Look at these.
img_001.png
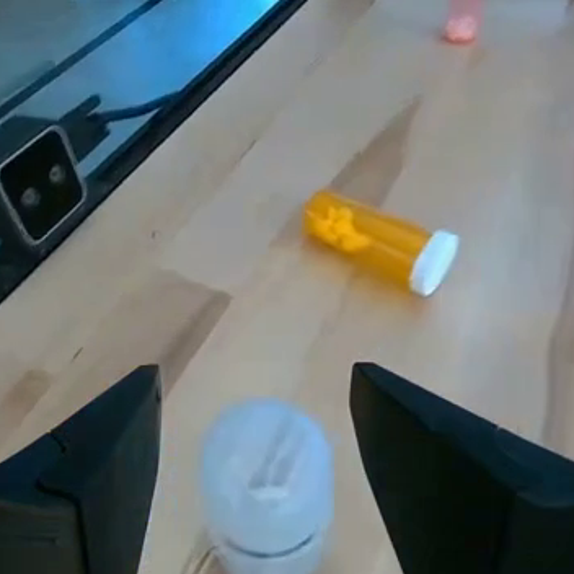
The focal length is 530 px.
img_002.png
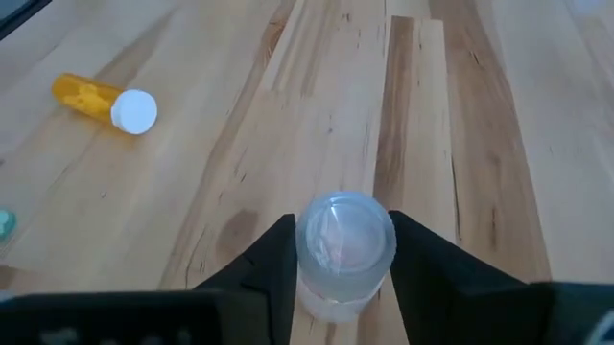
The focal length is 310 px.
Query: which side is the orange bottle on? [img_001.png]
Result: Right
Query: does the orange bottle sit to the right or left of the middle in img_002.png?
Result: Left
